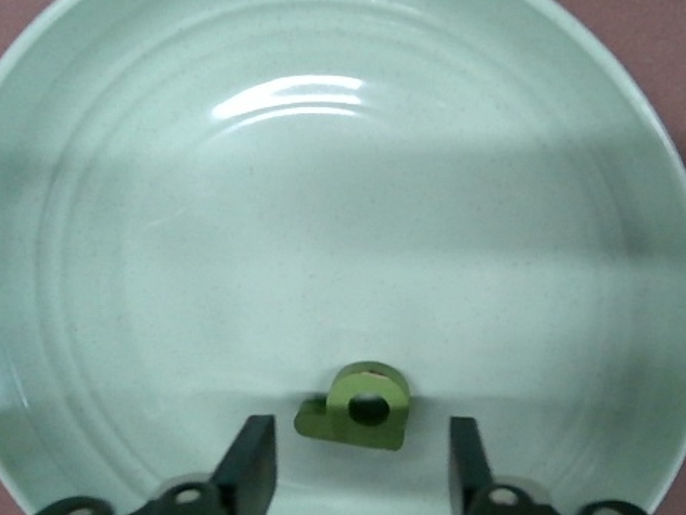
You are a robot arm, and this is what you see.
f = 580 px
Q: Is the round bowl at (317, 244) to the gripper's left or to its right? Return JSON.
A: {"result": "left"}
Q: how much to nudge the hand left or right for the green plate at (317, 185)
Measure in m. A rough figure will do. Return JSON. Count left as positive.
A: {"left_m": 0.01}
